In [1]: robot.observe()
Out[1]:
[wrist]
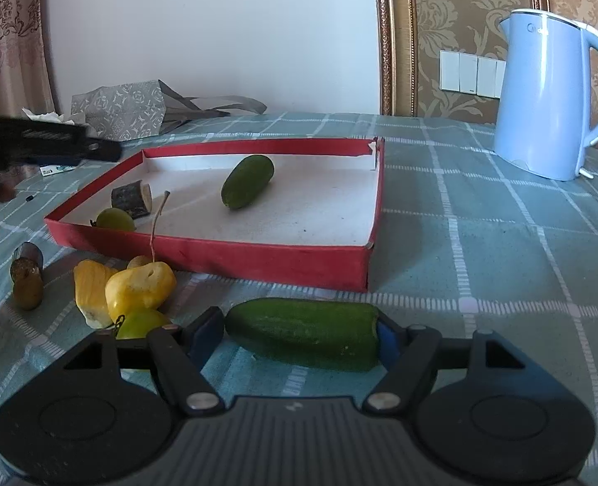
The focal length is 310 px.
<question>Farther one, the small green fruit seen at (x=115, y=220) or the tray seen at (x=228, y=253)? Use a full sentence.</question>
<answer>Of the two, the small green fruit seen at (x=115, y=220) and the tray seen at (x=228, y=253), the farther is the small green fruit.</answer>
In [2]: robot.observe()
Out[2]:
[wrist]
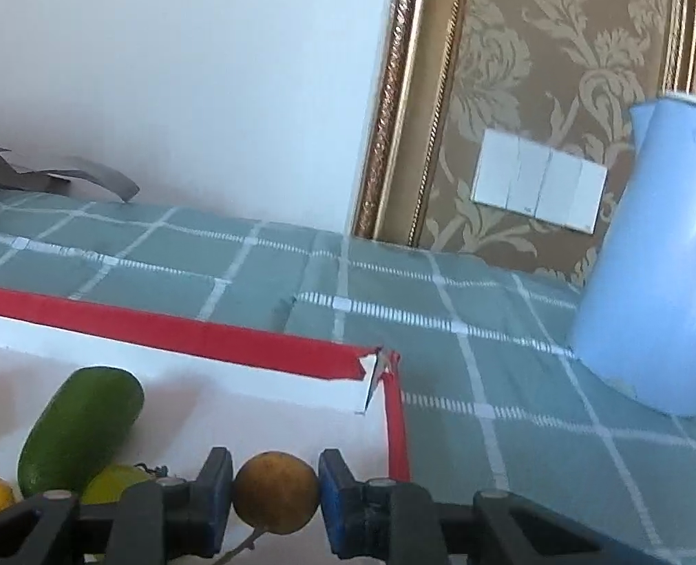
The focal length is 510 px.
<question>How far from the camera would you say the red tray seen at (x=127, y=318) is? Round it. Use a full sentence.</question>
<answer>The z-distance from the camera to the red tray seen at (x=127, y=318) is 0.24 metres.</answer>
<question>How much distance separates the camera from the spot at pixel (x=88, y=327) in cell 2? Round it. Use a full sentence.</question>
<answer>The spot at pixel (x=88, y=327) in cell 2 appears at a camera distance of 0.24 metres.</answer>
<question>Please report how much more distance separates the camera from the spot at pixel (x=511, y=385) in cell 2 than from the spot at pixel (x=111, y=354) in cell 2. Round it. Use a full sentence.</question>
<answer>The additional distance from the camera to the spot at pixel (x=511, y=385) in cell 2, beyond the spot at pixel (x=111, y=354) in cell 2, is 0.09 metres.</answer>
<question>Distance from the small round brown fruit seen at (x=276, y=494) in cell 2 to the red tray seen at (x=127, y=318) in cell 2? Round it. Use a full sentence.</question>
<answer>The Euclidean distance from the red tray seen at (x=127, y=318) in cell 2 to the small round brown fruit seen at (x=276, y=494) in cell 2 measures 0.16 metres.</answer>
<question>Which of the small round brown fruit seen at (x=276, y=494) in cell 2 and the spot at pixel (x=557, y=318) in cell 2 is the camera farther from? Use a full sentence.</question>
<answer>Of the small round brown fruit seen at (x=276, y=494) in cell 2 and the spot at pixel (x=557, y=318) in cell 2, the one farther from the camera is the spot at pixel (x=557, y=318) in cell 2.</answer>
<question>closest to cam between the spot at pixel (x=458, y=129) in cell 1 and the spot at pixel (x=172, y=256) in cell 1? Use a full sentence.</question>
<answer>Between the spot at pixel (x=458, y=129) in cell 1 and the spot at pixel (x=172, y=256) in cell 1, the one that comes first in depth is the spot at pixel (x=172, y=256) in cell 1.</answer>
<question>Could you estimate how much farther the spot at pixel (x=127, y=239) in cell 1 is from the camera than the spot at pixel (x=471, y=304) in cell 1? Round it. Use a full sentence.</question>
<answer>The camera's distance to the spot at pixel (x=127, y=239) in cell 1 is greater than its distance to the spot at pixel (x=471, y=304) in cell 1 by 0.04 metres.</answer>
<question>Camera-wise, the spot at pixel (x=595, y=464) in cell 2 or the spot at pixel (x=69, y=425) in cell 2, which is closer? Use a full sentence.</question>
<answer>Comparing the spot at pixel (x=595, y=464) in cell 2 with the spot at pixel (x=69, y=425) in cell 2, the nearer to the camera is the spot at pixel (x=69, y=425) in cell 2.</answer>
